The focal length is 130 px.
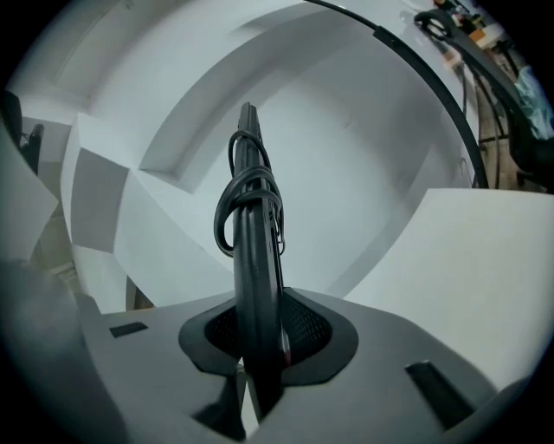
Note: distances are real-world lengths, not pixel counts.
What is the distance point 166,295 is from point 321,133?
768mm

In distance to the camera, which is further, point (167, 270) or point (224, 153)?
point (224, 153)

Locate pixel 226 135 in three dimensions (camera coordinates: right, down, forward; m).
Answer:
(-0.182, -0.311, 0.408)

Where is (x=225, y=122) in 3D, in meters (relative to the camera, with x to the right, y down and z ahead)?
(-0.189, -0.366, 0.399)

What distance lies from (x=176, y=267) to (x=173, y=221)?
0.435ft

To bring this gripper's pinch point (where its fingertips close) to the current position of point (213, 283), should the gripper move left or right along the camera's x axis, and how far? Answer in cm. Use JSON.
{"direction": "left", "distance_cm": 15.6}

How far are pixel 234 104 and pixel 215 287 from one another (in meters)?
0.62

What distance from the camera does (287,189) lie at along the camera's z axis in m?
0.43

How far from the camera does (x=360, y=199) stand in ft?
1.38

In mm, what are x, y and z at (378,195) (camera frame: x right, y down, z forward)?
(381, -97, 411)

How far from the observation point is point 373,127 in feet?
1.20

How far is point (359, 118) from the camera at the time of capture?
36.5 centimetres

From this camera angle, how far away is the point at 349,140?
387 millimetres

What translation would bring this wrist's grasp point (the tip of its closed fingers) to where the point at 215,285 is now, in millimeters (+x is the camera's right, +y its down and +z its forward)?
(-152, 114, 196)

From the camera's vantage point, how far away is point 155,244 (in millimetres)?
296

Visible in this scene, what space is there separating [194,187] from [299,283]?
0.56 m

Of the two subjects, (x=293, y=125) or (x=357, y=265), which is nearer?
(x=293, y=125)

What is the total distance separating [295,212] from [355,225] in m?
0.23

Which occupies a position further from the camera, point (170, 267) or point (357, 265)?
point (357, 265)

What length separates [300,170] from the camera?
0.42 meters

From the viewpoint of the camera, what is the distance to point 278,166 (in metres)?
0.42

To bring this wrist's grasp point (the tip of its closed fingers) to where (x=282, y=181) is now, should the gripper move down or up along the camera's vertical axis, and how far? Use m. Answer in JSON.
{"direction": "up", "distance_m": 0.187}

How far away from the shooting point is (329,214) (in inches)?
17.28

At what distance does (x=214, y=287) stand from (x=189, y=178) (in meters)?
0.41

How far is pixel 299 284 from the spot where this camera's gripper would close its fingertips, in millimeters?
448
